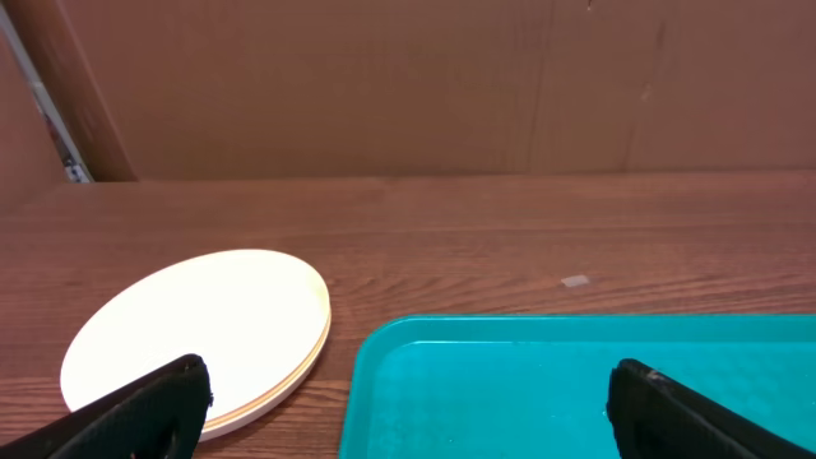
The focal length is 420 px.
the white plate @ <233, 307> fingertip range: 12 inches
the tray @ <480, 386> distance along gripper axis: 6 inches
end effector lateral offset to the tray @ <480, 386>: 2 inches to the right
the tray @ <480, 386> offset above or below gripper aim (wrist camera): 6 inches down
